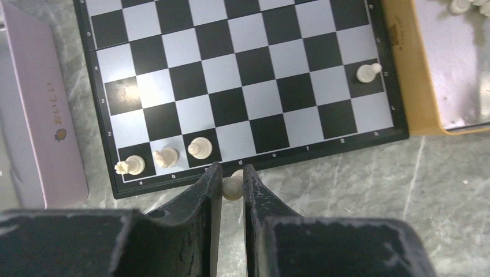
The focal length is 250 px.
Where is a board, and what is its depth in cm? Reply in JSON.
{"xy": [229, 71], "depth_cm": 23.0}
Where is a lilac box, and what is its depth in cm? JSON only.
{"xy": [43, 182], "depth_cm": 20.2}
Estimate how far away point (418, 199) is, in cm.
24.2
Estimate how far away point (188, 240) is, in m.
0.052
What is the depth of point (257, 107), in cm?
22.9
